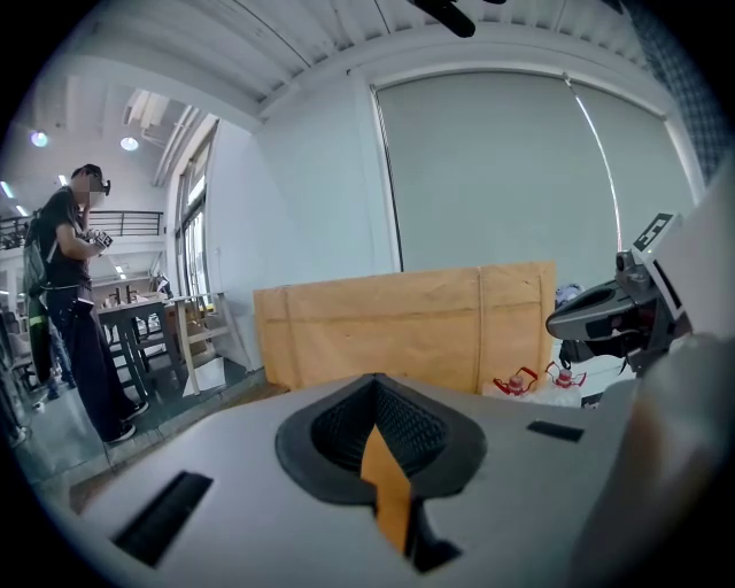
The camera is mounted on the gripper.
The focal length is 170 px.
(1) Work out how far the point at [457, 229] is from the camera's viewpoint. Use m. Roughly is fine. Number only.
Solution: 0.92
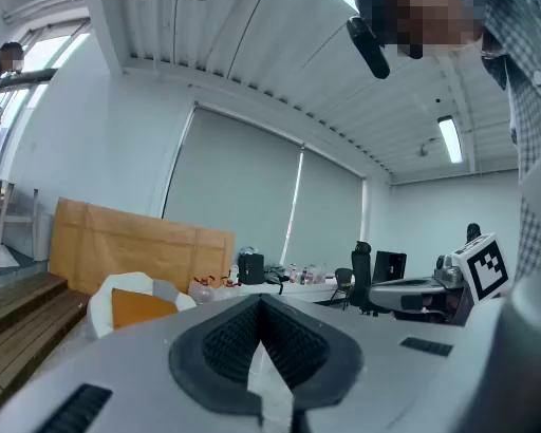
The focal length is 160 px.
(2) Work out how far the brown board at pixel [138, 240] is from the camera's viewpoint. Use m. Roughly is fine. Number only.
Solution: 1.25
